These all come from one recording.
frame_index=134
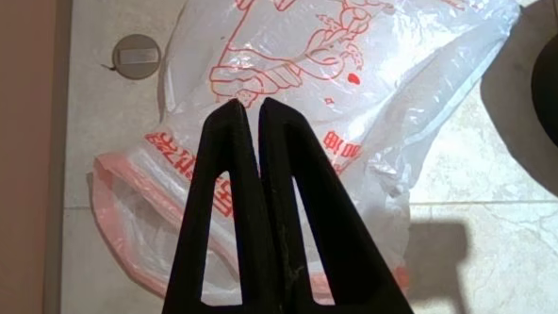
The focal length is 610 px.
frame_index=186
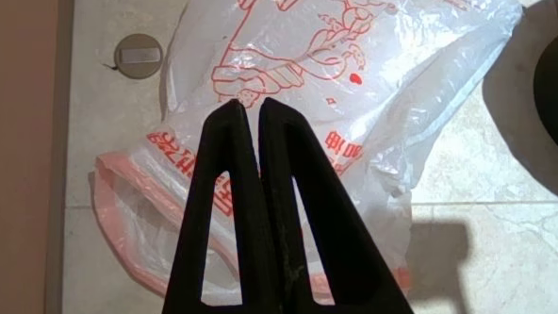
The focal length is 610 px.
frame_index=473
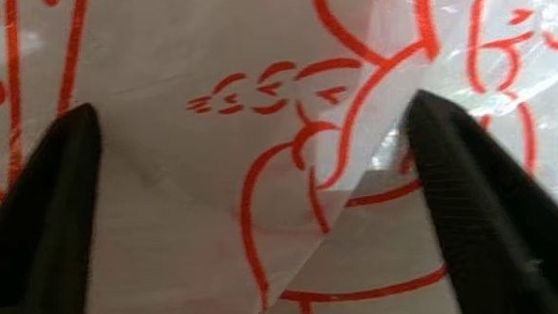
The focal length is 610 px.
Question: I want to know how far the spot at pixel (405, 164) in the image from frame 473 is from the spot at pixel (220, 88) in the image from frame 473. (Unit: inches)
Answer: My estimate is 1.7 inches.

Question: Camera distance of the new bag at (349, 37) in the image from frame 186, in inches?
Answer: The new bag at (349, 37) in the image from frame 186 sits about 28.1 inches away.

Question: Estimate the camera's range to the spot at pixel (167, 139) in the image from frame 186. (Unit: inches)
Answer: 23.2 inches or so.

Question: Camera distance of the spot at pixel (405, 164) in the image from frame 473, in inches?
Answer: It's about 5.4 inches away.

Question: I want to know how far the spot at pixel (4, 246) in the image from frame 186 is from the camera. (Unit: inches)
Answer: Estimated at 18.7 inches.

